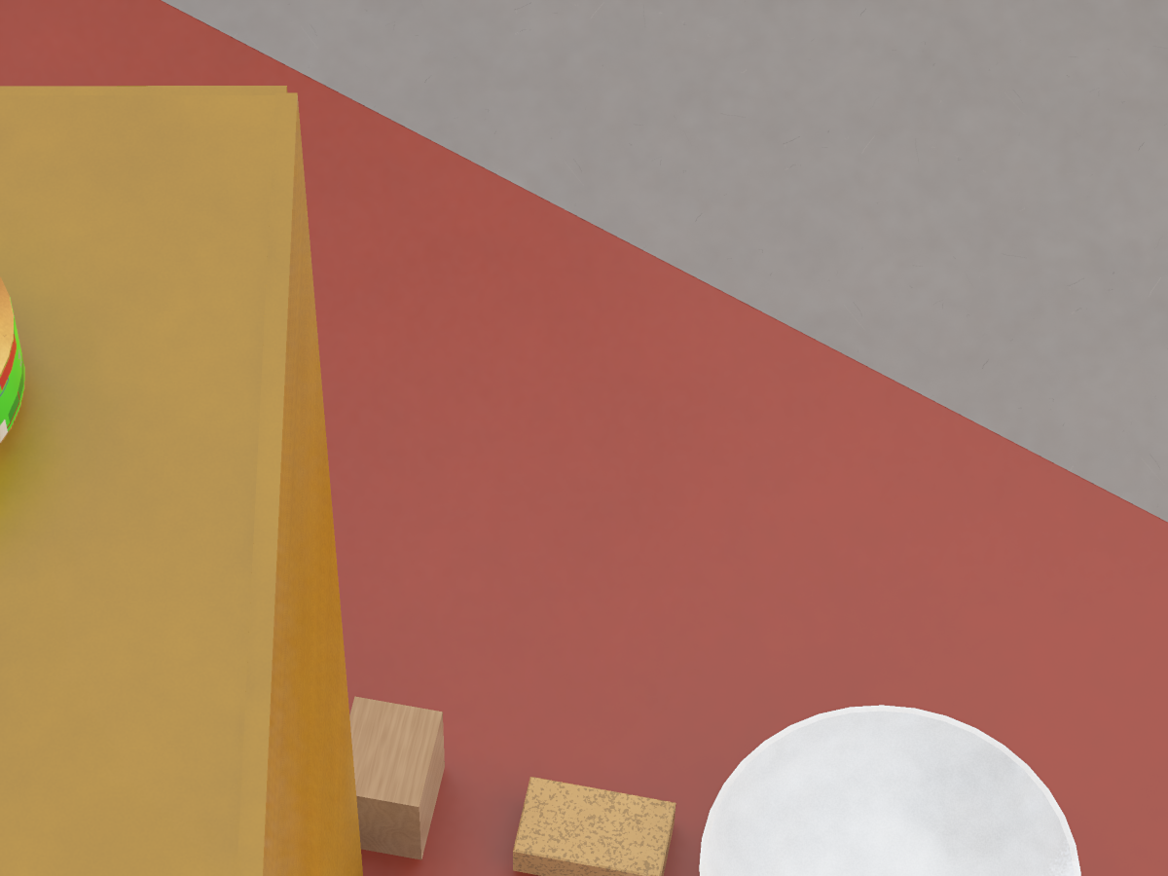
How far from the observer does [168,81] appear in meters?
1.809

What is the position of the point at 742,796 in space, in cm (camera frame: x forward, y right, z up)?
(151.8, 7.2, -16.3)

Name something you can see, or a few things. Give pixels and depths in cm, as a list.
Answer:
- box (591,832): 153.1 cm

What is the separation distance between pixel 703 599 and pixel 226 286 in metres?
0.633

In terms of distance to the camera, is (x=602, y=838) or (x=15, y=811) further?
(x=602, y=838)

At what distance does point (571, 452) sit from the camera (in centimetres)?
167.6

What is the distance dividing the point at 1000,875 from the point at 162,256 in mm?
641

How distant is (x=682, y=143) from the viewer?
2662 millimetres

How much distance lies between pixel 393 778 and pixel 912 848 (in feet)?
0.799

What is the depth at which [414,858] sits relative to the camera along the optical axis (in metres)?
1.545

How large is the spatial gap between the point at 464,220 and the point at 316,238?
0.078 metres

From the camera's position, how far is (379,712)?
5.019ft

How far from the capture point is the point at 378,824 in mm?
1524

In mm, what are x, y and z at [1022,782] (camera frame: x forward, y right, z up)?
(1518, 199, -156)

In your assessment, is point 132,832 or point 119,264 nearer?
point 132,832

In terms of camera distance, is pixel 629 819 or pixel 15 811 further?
pixel 629 819

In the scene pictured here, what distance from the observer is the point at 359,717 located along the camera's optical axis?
5.013ft

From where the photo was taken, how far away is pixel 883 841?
1.548 meters
